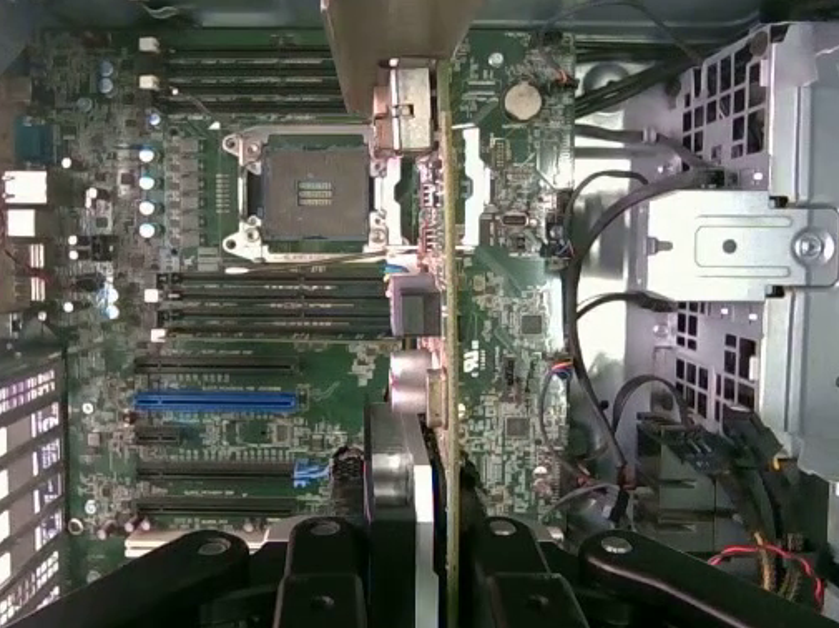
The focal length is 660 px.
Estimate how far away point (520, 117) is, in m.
0.35
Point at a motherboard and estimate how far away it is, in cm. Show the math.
Location: (233, 223)
Edges: (29, 306), (557, 306)
Span in pixels = 557 − 29 = 528 px
True span ≈ 29.3 cm
Depth = focal length × true span ÷ span in pixels = 660 × 29.3 ÷ 528 = 36.6 cm
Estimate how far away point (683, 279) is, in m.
0.28
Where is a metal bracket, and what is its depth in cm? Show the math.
Location: (725, 246)
Edges: (740, 191), (740, 301)
Span in pixels = 301 − 191 = 110 px
True span ≈ 4.8 cm
Depth = focal length × true span ÷ span in pixels = 660 × 4.8 ÷ 110 = 28.8 cm
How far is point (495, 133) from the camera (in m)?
0.36
